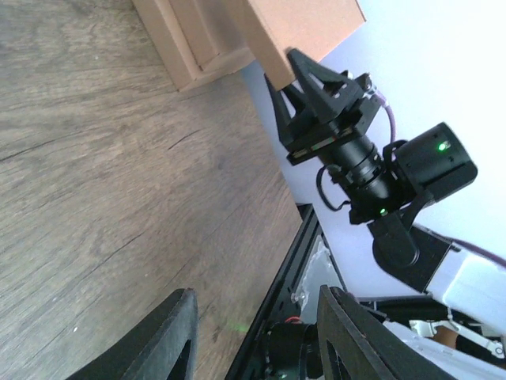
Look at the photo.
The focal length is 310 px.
Tell me the horizontal and vertical moves to align the end effector with the box @ x=274, y=27. Measure in inches. Number only. Count right and down as positive.
0.7, -3.6
fingertips to the box @ x=274, y=27, forward component along the approach axis only, in inches? Number only.
10.6
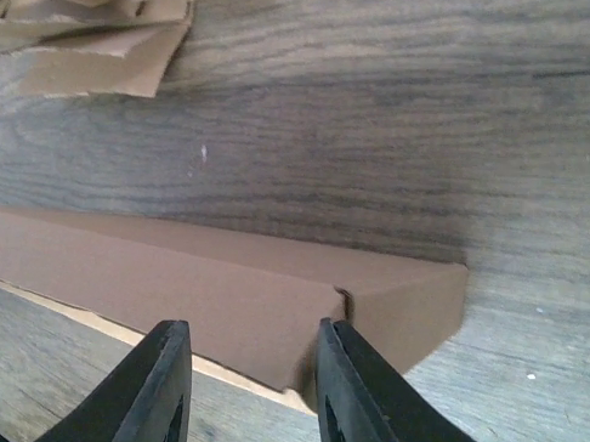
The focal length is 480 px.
fingertips to the box @ x=254, y=294, forward component along the approach axis only, in inches? Number only.
0.9
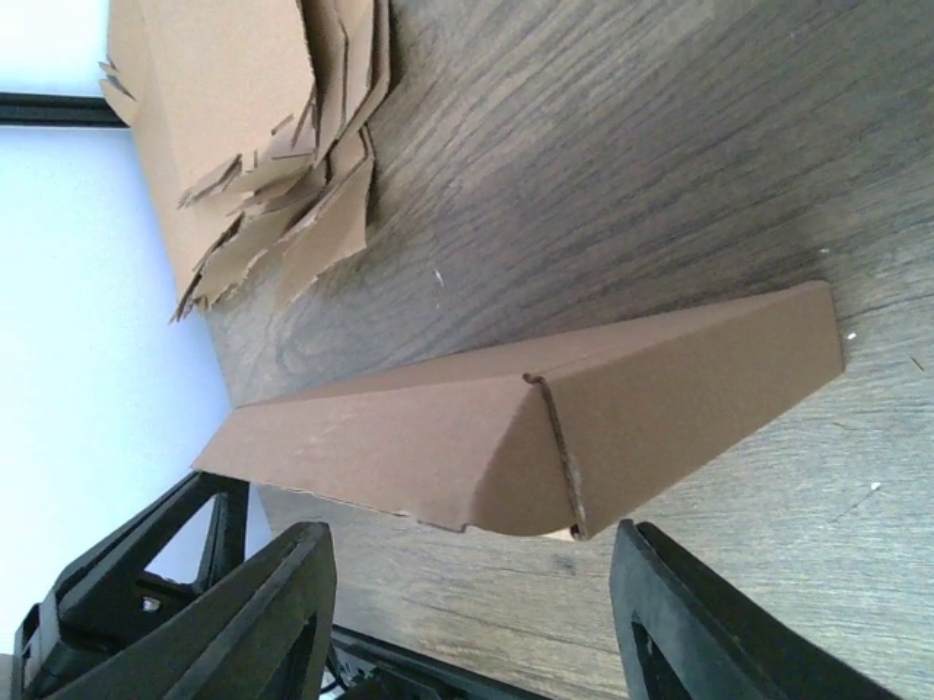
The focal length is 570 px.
fingertips to the box @ x=543, y=436, forward component along the approach axis only, in inches? Number only.
0.5
